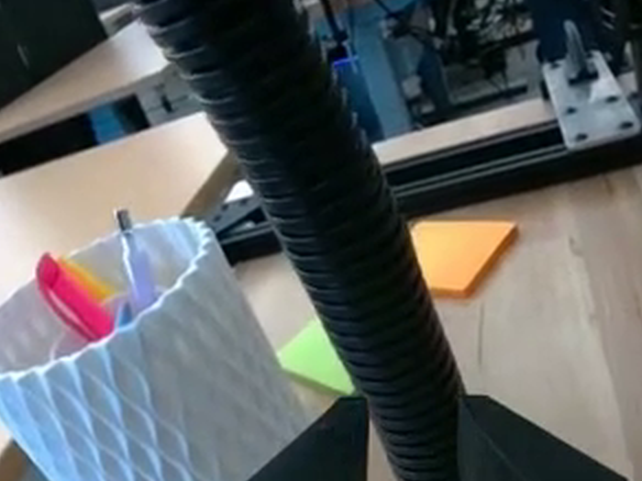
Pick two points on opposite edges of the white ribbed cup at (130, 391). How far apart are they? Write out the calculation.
Real size: about 10.9 cm
Opposite edges: (34, 462), (249, 306)
Size in the image = sqrt((249 - 34)^2 + (462 - 306)^2) = 266 px
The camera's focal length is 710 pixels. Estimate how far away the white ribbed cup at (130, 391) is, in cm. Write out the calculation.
Depth = focal length * real size / size in the image = 710 * 10.9 / 266 = 29.1 cm
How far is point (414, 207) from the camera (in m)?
0.53
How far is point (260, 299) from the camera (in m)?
0.51
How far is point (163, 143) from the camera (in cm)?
107.9
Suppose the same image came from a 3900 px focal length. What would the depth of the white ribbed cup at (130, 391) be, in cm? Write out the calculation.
Depth = focal length * real size / size in the image = 3900 * 10.9 / 266 = 159.8 cm
